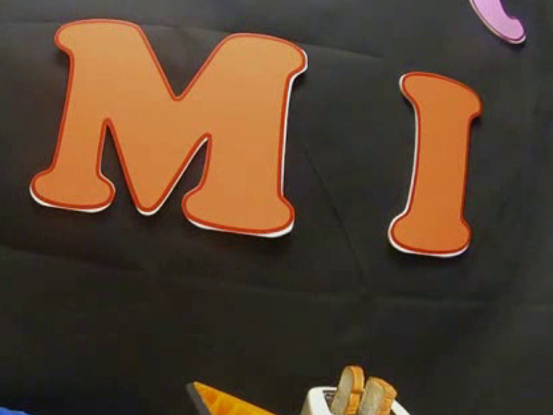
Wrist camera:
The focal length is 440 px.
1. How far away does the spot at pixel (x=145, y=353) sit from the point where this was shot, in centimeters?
49.8 cm
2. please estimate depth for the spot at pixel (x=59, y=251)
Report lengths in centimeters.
47.8 cm
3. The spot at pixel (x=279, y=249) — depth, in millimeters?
536 mm
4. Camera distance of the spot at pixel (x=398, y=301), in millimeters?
558 mm
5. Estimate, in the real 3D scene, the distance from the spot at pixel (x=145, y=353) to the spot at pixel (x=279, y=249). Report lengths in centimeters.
22.5 cm
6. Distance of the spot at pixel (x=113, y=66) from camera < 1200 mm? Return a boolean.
true
